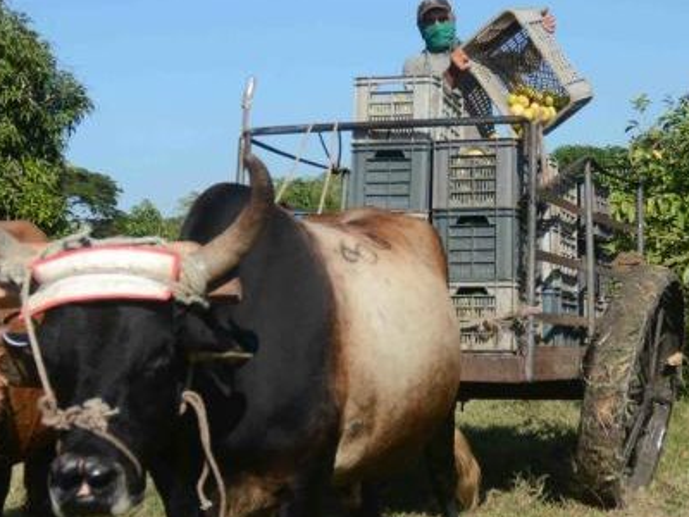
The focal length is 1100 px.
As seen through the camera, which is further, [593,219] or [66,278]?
[593,219]

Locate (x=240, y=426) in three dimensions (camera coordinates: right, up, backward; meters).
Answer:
(-0.37, -0.60, -3.86)

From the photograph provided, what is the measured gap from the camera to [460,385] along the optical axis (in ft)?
19.9

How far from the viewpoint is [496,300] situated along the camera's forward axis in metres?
6.33

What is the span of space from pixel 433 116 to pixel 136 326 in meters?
4.31

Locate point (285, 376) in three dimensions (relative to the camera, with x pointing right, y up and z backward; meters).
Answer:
(-0.22, -0.43, -3.97)

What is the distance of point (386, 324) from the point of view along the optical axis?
477 centimetres

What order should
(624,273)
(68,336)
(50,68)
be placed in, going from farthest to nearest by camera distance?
(50,68) → (624,273) → (68,336)

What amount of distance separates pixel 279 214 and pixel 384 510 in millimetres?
3176

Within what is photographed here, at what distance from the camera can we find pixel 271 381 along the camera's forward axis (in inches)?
155

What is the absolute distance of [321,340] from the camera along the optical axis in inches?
164

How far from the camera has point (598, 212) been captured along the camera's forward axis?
7.55m

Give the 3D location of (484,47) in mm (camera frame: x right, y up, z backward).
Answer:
(1153, 1734, -9139)

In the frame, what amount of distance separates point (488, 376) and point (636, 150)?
5710mm

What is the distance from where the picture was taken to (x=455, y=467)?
19.6ft

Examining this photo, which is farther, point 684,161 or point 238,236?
point 684,161

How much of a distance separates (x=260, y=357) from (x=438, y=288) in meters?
1.75

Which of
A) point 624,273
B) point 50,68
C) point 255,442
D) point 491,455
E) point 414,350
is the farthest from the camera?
point 50,68

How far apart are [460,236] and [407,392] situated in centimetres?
187

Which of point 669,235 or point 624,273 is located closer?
point 624,273

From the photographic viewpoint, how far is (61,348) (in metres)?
3.31

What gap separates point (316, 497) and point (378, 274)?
1.20 m

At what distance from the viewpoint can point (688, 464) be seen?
23.3 feet
